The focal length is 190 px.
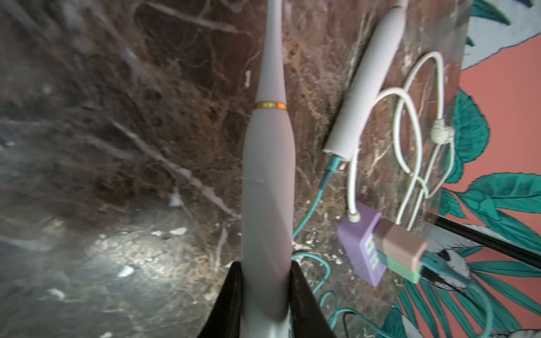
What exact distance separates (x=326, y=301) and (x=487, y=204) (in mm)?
706

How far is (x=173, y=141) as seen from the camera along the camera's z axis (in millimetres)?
100

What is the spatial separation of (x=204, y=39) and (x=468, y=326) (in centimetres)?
96.6

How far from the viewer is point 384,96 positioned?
0.214 meters

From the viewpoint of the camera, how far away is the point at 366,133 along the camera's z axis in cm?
22.5

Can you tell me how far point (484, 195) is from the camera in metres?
0.593

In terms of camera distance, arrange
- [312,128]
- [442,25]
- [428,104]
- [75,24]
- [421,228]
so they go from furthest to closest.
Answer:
[421,228] > [428,104] > [442,25] > [312,128] > [75,24]

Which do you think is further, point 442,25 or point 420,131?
point 420,131

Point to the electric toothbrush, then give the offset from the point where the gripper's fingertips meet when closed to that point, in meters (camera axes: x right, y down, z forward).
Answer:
(268, 176), offset (0.001, -0.046, -0.020)

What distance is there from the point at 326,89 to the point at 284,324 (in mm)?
155

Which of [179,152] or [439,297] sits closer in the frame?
[179,152]

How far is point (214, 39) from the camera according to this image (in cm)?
10.0

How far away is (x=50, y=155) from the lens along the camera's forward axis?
0.075 m

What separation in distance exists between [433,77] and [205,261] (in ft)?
1.364

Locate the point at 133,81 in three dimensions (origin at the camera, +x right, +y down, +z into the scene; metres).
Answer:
(-0.058, -0.034, 0.084)

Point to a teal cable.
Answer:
(317, 203)

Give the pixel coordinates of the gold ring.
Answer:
(268, 105)

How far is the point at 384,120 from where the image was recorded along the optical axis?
0.243 metres

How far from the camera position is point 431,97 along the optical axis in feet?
1.079

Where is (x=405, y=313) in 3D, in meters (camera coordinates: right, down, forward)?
(0.486, 0.485, 0.657)
